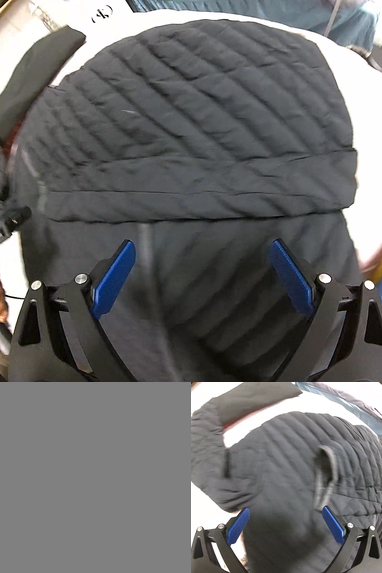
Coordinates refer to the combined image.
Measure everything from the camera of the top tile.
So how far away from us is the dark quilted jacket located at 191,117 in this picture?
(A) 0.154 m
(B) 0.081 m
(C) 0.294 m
(A) 0.154 m
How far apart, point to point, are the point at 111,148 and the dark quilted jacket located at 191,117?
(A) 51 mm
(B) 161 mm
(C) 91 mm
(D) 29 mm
(C) 91 mm
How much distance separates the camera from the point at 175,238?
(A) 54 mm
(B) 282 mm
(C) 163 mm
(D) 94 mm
(C) 163 mm
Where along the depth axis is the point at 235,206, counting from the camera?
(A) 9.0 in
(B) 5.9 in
(B) 5.9 in
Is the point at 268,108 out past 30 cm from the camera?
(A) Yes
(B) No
(B) No
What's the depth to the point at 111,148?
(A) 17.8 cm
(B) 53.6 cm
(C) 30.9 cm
(A) 17.8 cm
